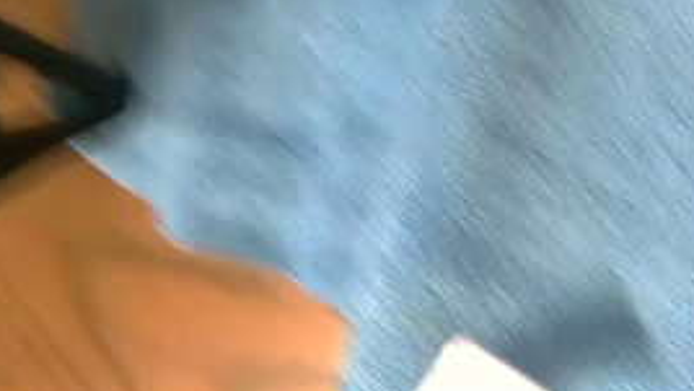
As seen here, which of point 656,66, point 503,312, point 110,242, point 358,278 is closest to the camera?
point 656,66

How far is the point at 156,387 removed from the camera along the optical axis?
300 millimetres

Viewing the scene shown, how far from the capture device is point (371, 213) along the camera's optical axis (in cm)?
24.2

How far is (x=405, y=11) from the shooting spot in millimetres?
233

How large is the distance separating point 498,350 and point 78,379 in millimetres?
184

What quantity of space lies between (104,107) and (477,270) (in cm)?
14.4

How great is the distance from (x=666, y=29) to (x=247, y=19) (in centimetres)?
12.4

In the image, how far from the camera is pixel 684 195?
19.5 cm

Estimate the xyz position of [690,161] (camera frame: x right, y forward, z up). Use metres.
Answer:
(0.071, 0.194, 0.007)

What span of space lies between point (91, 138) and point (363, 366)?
0.13 metres

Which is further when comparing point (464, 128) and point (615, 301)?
point (464, 128)

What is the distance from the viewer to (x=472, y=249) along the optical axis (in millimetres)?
225

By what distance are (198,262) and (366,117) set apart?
84 mm

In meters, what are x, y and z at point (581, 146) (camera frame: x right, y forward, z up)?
(0.053, 0.208, 0.011)

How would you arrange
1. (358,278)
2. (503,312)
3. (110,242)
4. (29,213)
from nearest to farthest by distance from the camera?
(503,312)
(358,278)
(110,242)
(29,213)

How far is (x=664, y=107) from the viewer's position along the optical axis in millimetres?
197

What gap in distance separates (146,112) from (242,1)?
5.9 centimetres

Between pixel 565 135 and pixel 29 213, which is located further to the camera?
pixel 29 213

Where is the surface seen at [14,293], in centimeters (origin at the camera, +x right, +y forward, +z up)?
(-14.8, 35.7, -4.4)

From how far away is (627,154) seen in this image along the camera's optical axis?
20.2cm

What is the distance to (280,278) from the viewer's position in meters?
0.26

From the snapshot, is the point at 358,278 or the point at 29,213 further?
the point at 29,213

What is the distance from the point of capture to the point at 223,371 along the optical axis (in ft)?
0.92
